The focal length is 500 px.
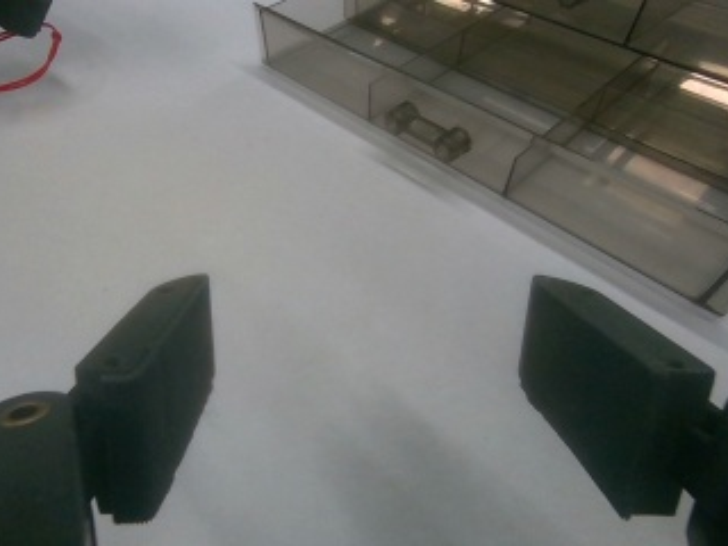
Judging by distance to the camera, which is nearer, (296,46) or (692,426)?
(692,426)

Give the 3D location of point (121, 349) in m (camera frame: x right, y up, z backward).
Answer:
(-0.034, -0.011, -0.067)

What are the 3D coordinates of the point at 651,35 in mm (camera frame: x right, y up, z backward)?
(107, 89, -193)

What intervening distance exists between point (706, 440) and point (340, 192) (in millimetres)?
153

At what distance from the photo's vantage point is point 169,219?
0.186 meters

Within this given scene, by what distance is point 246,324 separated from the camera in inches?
6.23

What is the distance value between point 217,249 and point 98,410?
121 millimetres

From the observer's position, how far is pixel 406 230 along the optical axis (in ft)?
0.613

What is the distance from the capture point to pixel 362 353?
0.503 ft

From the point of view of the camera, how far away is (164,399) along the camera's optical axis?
6.9cm

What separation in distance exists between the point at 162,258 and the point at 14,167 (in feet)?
0.305

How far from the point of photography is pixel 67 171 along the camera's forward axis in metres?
0.202

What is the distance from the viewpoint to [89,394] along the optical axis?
6.1 centimetres

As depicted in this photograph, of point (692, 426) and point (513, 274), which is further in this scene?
point (513, 274)

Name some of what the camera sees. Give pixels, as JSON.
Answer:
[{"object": "red band", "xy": [3, 60]}, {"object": "drawer", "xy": [528, 126]}]

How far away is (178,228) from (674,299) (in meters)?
0.175

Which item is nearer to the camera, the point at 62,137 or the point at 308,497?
the point at 308,497

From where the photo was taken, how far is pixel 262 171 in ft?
0.677
